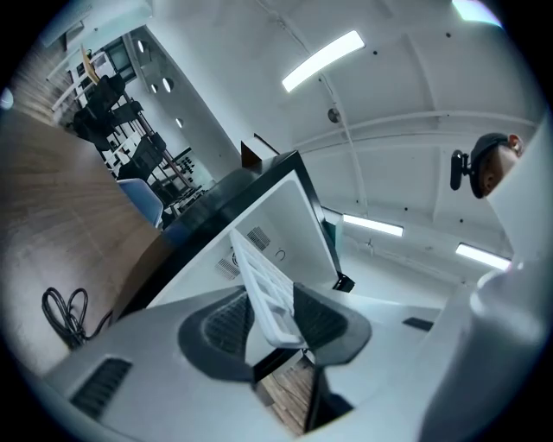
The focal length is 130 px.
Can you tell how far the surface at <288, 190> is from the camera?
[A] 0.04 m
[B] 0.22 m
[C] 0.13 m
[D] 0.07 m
B
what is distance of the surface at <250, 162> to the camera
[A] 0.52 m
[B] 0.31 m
B
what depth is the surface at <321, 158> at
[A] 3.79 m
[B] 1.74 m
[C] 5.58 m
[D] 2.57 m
D
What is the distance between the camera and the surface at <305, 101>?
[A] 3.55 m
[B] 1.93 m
B
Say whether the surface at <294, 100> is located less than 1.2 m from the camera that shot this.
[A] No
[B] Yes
A
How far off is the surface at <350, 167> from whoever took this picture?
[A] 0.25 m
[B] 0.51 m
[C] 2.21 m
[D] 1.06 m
C
